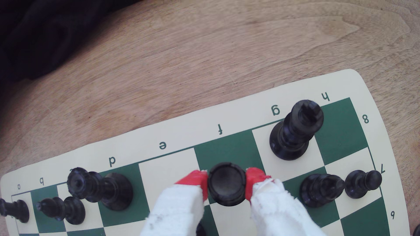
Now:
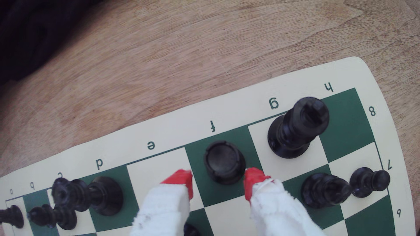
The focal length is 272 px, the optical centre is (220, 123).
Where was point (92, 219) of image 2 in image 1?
[101, 214]
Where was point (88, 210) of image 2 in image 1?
[97, 204]
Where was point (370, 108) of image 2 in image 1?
[363, 116]
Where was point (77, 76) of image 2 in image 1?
[93, 79]
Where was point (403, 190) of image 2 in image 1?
[396, 192]
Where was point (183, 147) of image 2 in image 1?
[192, 148]
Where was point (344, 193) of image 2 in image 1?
[338, 187]
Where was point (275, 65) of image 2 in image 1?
[277, 76]
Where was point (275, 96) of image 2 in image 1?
[277, 104]
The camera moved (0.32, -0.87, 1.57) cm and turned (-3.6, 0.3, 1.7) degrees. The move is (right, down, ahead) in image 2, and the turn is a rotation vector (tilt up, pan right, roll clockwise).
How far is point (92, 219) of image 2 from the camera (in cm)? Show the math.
In image 1: (101, 214)
Lens distortion: too large to triangulate
Depth by eye ≈ 14.5 cm
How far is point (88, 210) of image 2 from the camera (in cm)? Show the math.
In image 1: (97, 204)
Lens distortion: too large to triangulate
Depth by eye ≈ 14.6 cm
